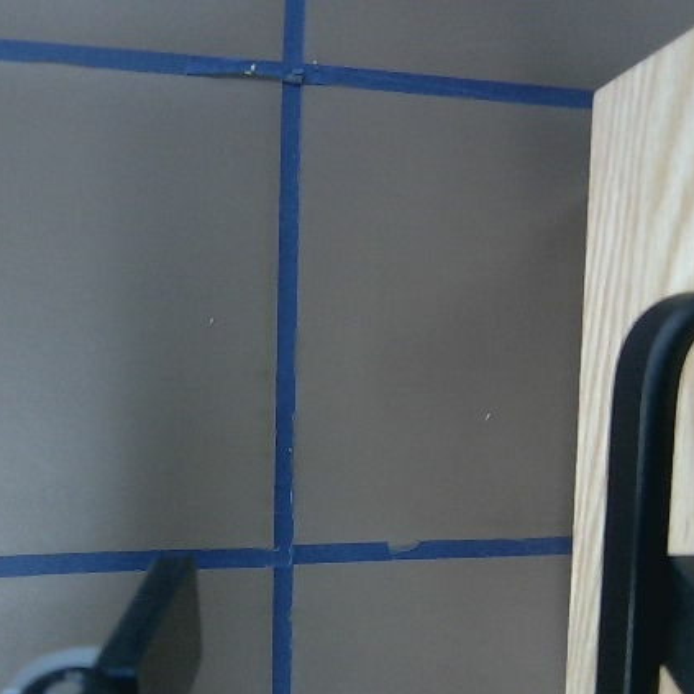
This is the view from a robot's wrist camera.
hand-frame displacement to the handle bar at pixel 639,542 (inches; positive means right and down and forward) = 1.5, -0.6, -0.7
